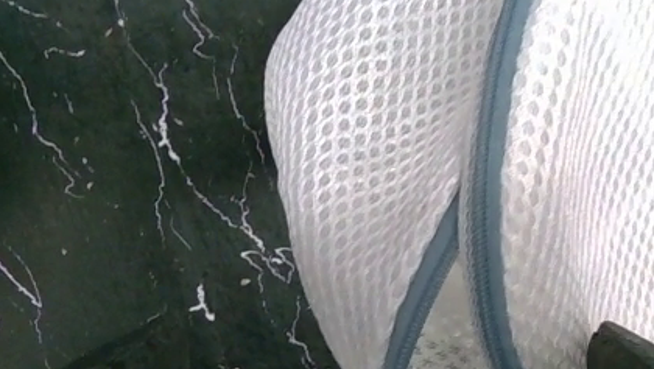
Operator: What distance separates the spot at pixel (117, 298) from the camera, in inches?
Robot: approx. 11in
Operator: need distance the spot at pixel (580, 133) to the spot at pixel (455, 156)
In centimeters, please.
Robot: approx. 3cm
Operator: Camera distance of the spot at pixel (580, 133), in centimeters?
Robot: approx. 14cm
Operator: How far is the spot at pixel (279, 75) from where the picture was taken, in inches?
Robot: approx. 7in
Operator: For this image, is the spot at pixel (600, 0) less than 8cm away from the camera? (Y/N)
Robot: N
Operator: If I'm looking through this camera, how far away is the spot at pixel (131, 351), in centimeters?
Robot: approx. 12cm
